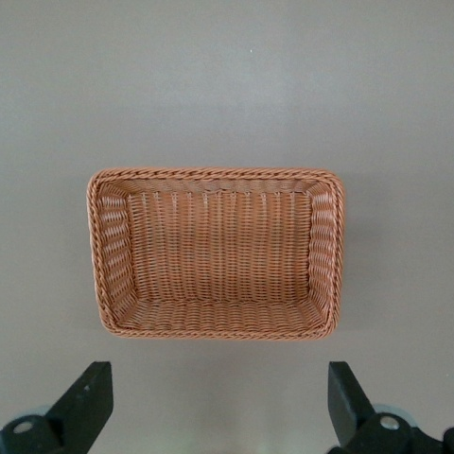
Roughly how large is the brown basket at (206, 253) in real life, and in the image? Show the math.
Real size ≈ 33.8 cm
Edges: (92, 252), (342, 254)
Apparent size = √((342 − 92)² + (254 − 252)²) = 250 px
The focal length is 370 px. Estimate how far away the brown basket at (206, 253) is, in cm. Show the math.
Depth = focal length × real size / apparent size = 370 × 33.8 / 250 = 50.0 cm
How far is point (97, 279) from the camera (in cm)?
50.5
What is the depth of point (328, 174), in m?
0.47
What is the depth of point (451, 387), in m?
0.60
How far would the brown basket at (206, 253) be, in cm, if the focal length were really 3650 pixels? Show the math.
Depth = focal length × real size / apparent size = 3650 × 33.8 / 250 = 493.5 cm
